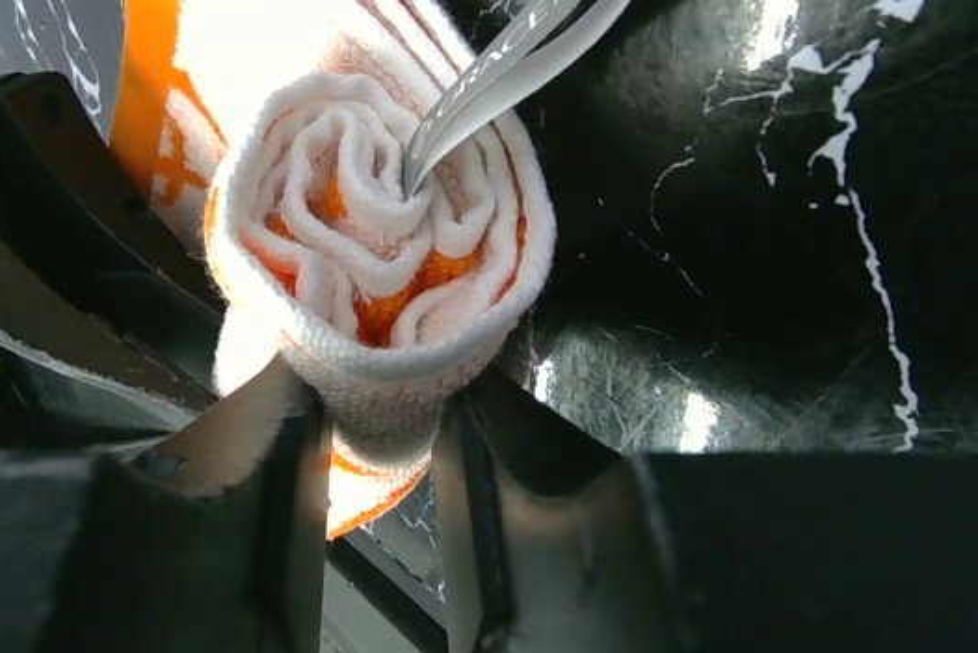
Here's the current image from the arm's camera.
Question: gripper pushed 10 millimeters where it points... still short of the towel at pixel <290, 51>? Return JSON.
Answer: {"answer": true}

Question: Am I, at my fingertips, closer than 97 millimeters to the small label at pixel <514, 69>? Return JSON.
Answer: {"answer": true}

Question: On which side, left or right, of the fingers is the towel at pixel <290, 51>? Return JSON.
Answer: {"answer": "left"}

